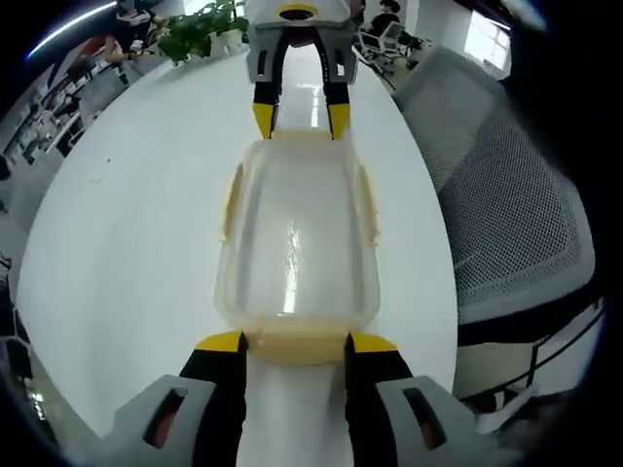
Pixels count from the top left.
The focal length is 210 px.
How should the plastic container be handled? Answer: Hold it gently by its rim and keep it level so the thin plastic doesn't bend or tip.
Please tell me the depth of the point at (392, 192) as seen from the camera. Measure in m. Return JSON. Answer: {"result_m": 0.212}
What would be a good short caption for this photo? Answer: Grippers at a container on a white table
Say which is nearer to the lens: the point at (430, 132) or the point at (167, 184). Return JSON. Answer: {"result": "point at (167, 184)"}
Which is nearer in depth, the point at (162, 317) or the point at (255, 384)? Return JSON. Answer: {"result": "point at (255, 384)"}
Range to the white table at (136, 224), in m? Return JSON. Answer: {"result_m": 0.198}
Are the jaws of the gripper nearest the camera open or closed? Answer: Open, with a gap between them
